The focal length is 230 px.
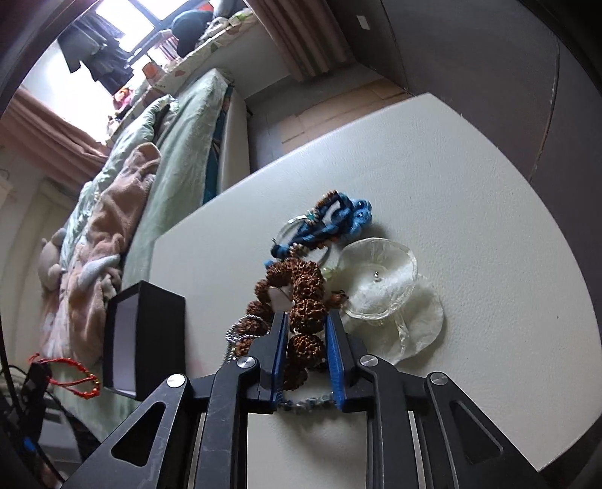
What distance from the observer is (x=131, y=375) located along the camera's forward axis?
0.175 meters

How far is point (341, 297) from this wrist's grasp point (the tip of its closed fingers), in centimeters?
2.8

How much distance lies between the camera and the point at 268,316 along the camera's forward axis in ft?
0.497

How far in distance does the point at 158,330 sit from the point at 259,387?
0.168m

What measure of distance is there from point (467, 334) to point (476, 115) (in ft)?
2.432

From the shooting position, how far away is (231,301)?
198 millimetres

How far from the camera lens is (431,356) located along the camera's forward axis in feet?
0.374

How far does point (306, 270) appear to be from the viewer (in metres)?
0.136

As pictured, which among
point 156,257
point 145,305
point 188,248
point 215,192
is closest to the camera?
point 145,305

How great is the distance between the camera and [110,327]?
201 mm

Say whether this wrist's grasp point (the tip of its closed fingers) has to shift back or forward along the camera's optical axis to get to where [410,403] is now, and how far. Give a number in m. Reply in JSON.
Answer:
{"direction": "back", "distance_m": 0.068}

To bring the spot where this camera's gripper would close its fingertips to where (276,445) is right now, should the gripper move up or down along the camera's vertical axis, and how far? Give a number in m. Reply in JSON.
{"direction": "down", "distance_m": 0.100}

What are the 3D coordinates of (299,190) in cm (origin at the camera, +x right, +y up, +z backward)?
(-0.5, 6.5, -21.3)

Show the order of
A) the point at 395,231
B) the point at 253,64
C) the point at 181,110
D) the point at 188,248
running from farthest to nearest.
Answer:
1. the point at 253,64
2. the point at 181,110
3. the point at 188,248
4. the point at 395,231

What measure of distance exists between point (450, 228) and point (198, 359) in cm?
23.9

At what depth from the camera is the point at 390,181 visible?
0.566ft

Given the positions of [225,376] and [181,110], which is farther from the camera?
[181,110]

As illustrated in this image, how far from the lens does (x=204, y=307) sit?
8.31 inches

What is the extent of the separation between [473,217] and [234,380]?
0.556 ft

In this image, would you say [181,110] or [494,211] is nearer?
[494,211]

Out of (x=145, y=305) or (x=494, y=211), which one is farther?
(x=145, y=305)

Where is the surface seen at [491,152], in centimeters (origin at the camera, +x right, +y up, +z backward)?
(15.9, 9.1, -13.4)

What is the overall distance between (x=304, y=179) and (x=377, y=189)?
7.5 centimetres

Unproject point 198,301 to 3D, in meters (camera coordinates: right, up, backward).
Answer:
(-0.108, -0.044, -0.217)

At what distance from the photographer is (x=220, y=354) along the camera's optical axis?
7.15 inches

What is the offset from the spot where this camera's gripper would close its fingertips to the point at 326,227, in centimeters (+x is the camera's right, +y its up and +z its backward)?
(1.3, 5.8, -2.5)

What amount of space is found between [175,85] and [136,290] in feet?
5.409
